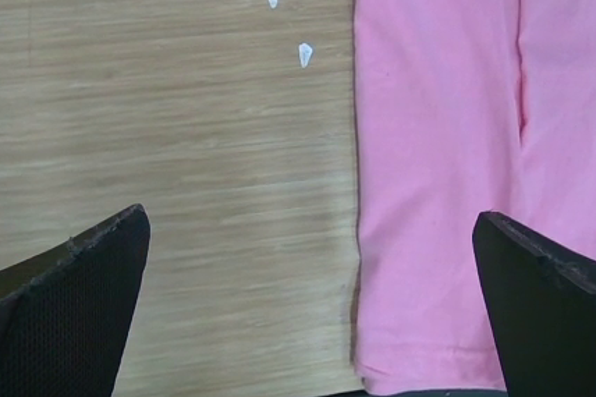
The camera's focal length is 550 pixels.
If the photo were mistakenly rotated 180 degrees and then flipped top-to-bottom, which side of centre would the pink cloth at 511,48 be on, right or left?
left
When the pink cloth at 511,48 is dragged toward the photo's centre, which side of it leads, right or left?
left
